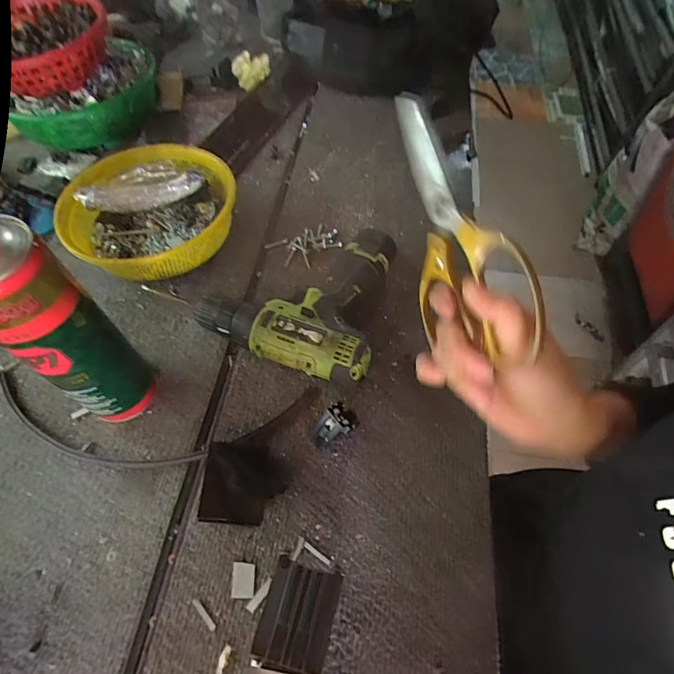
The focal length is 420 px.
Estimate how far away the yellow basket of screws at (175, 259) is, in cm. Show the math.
Endpoints: (53, 212), (233, 212)
True size ~ 21.7 cm
Size in the image = 233 - 53 = 180 px
Depth = focal length * true size / size in the image = 420 * 21.7 / 180 = 50.6 cm
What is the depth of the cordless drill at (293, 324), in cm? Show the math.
Endpoints: (199, 324), (394, 241)
True size ~ 22.9 cm
Size in the image = sqrt((394 - 199)**2 + (324 - 241)**2) = 212 px
Depth = focal length * true size / size in the image = 420 * 22.9 / 212 = 45.4 cm
